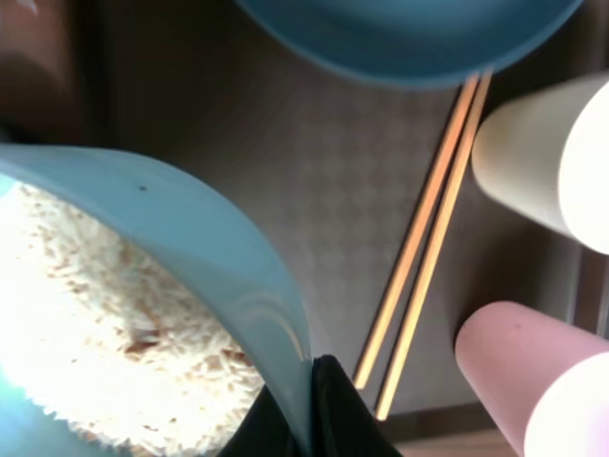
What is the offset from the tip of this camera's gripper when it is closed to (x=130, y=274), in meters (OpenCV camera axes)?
(-0.052, -0.020, 0.031)

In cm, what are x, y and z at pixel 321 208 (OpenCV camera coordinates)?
(1.0, -1.1, 23.2)

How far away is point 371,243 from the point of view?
9.50 inches

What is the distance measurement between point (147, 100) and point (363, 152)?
4.53 inches

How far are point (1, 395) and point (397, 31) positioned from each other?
0.719 ft

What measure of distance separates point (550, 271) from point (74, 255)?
0.883 feet

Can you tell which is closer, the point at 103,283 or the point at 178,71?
the point at 103,283

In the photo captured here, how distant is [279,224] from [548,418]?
158 mm

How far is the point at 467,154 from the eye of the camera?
9.24 inches

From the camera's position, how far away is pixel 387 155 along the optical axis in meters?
0.231

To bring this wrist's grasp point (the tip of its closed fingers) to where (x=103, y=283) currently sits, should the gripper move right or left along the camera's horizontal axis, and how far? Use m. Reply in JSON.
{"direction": "left", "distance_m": 0.060}

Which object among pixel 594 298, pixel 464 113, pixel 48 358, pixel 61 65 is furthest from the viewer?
pixel 594 298

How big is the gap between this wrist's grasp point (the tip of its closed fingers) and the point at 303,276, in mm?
144

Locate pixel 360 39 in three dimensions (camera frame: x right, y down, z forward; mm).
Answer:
(28, -94, 206)

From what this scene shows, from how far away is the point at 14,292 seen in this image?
4.51 inches

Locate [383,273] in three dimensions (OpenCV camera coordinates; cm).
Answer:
(4.7, 2.7, 24.7)

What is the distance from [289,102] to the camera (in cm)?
21.6

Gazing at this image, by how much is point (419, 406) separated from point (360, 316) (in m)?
0.081

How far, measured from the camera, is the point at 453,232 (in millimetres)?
248

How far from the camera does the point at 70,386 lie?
119 mm

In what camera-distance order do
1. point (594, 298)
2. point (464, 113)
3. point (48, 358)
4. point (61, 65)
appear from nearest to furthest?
point (48, 358) → point (61, 65) → point (464, 113) → point (594, 298)

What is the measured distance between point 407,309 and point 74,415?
0.618ft

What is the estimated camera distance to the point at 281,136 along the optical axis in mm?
219

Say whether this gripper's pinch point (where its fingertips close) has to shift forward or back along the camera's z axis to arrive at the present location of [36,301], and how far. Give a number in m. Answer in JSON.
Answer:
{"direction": "forward", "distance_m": 0.023}

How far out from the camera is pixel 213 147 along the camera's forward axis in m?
0.214

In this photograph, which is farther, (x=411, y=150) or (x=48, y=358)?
(x=411, y=150)

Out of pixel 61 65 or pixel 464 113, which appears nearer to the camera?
pixel 61 65
